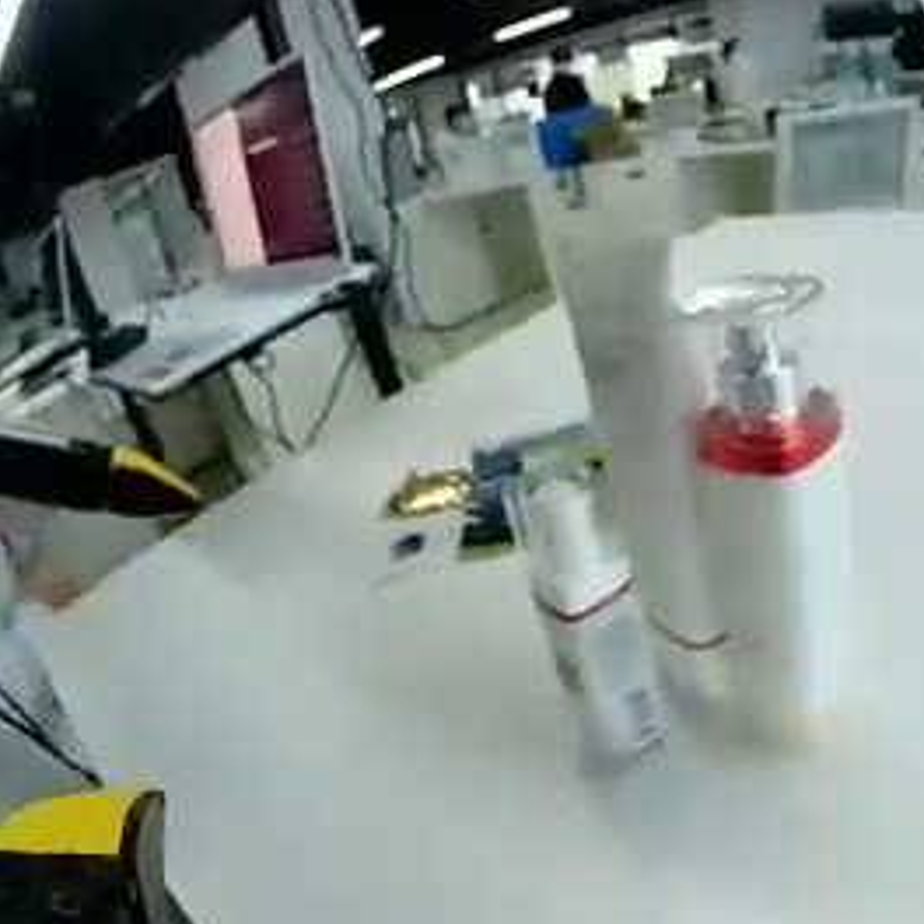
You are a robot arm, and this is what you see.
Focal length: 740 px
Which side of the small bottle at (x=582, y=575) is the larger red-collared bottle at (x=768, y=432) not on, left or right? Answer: left
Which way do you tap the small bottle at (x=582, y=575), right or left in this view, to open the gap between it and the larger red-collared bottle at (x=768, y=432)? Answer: left
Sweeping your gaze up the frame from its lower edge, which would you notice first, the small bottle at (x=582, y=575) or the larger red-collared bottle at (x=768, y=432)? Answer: the small bottle
